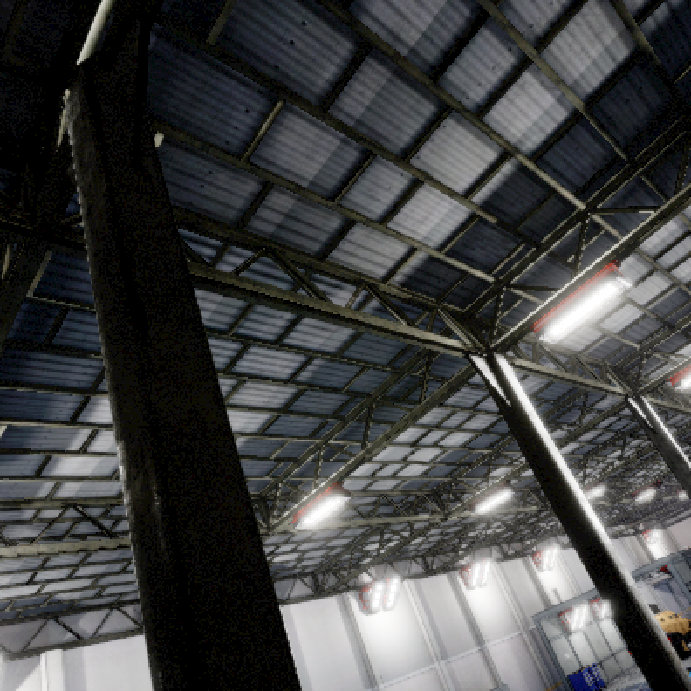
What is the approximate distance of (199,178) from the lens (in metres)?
6.74

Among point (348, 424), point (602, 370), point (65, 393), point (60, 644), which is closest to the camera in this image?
point (65, 393)

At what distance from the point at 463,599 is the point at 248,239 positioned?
87.6 feet

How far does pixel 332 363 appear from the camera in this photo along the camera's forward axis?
10.9 meters

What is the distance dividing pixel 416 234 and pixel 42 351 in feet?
18.6

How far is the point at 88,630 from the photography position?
17130 mm

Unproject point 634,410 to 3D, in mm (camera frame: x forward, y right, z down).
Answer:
(14868, 7915, 1821)

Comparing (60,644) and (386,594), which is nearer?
(60,644)

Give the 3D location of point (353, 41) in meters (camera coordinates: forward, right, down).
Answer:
(6.05, 0.10, -3.14)

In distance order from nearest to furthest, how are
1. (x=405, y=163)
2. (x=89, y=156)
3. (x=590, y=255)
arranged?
(x=89, y=156), (x=405, y=163), (x=590, y=255)

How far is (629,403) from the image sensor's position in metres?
14.9

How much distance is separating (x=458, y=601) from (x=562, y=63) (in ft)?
89.5

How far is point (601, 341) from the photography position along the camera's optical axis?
14129mm

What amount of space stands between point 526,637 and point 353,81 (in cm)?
3165

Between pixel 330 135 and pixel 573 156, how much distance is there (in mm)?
3973

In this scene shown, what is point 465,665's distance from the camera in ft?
84.3

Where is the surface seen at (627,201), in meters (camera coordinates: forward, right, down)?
(9.86, 4.99, -2.50)

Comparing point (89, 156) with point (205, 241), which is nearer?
point (89, 156)

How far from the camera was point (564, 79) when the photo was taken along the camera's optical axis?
7.32 m

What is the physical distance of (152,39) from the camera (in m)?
5.44

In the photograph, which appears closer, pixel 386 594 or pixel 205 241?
pixel 205 241

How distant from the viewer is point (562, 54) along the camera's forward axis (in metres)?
7.02

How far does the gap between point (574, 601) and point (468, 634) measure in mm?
5647
